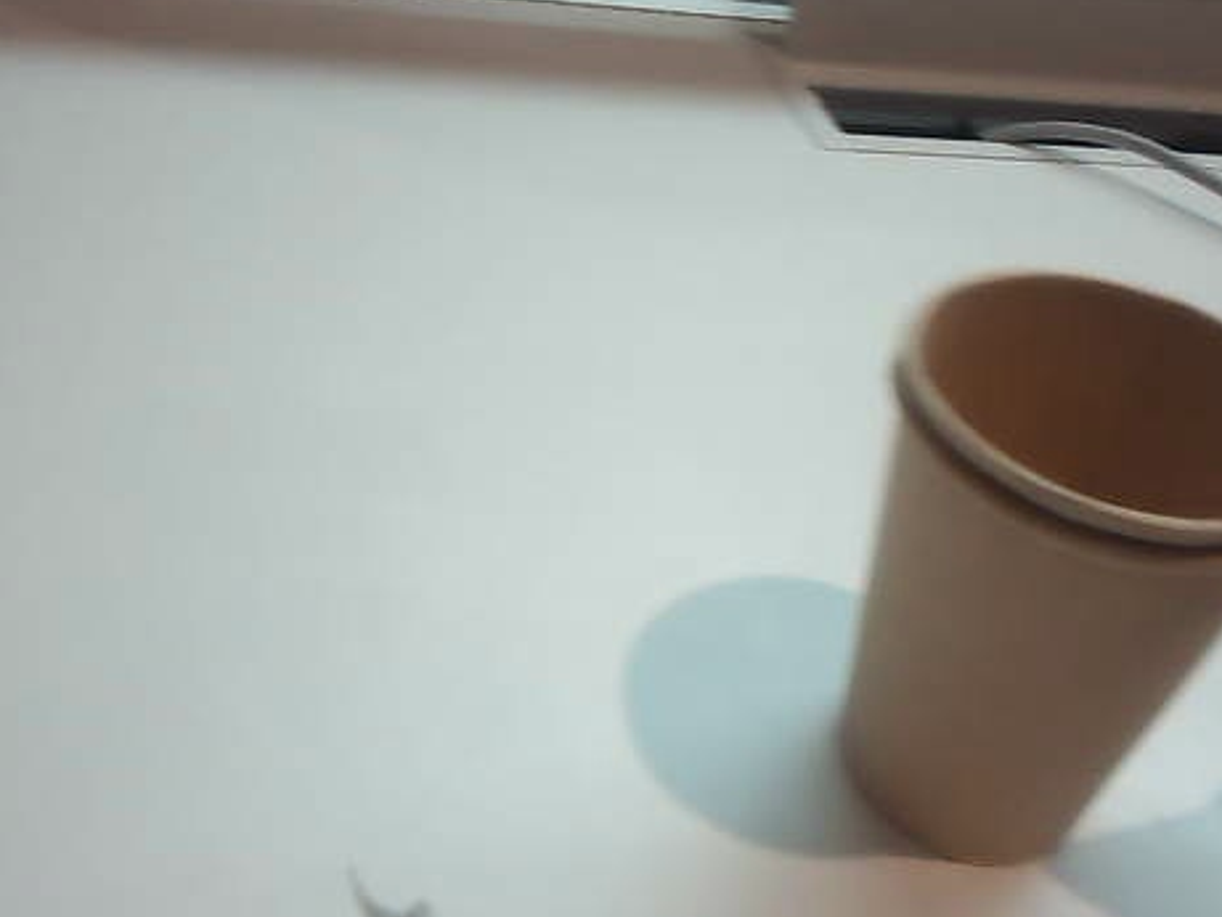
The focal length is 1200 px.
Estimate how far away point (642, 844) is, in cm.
23.4
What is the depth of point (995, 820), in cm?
23.2
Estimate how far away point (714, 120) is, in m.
0.524
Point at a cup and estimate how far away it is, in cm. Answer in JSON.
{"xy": [1106, 465], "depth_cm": 24.3}
